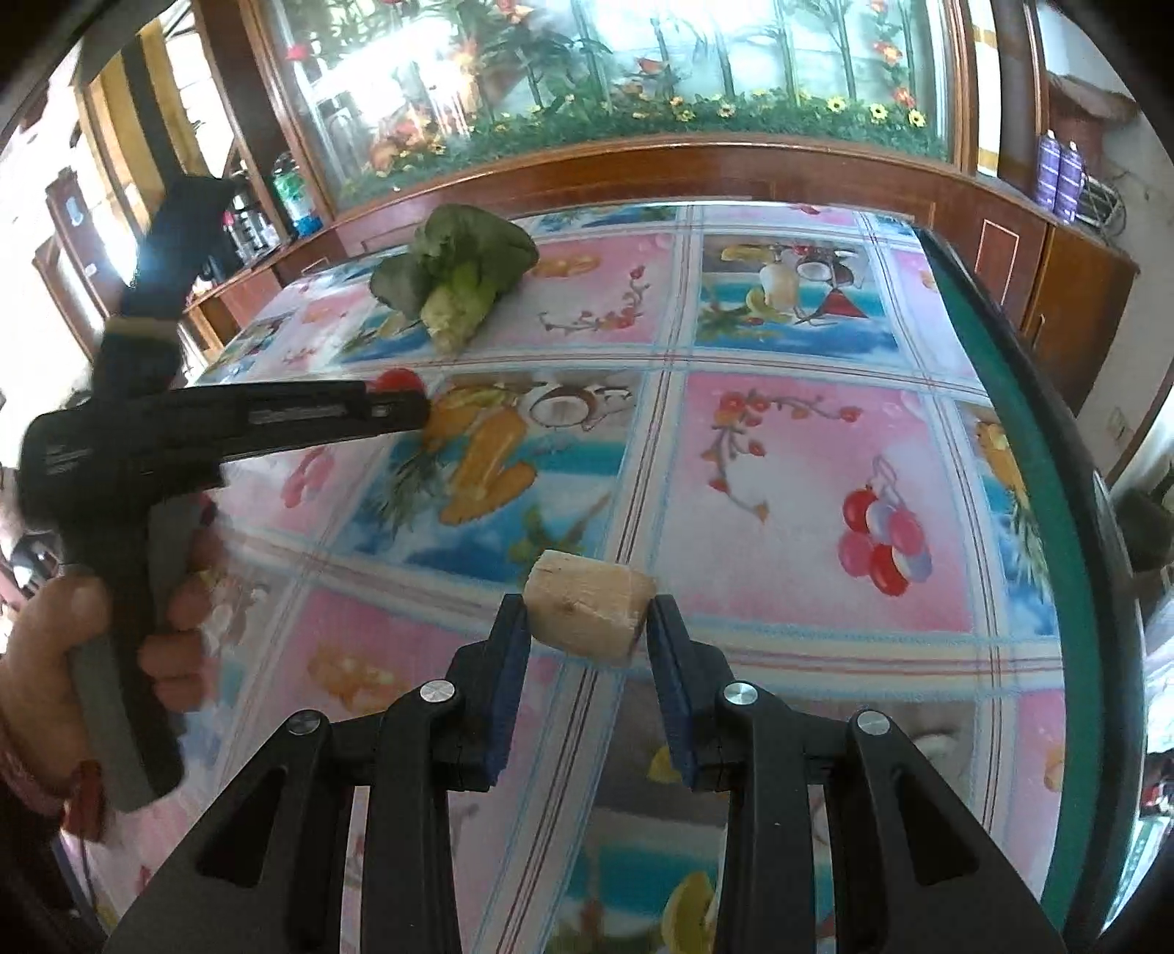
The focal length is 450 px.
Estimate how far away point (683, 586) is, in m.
0.147
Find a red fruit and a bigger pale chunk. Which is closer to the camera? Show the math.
Red fruit: pixel (886, 577), depth ≈ 13.0 cm
Bigger pale chunk: pixel (585, 604), depth ≈ 11.0 cm
Compare the depths: 11.0 < 13.0
Closer to the camera: bigger pale chunk
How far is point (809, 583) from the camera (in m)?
0.137
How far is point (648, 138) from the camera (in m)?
0.800
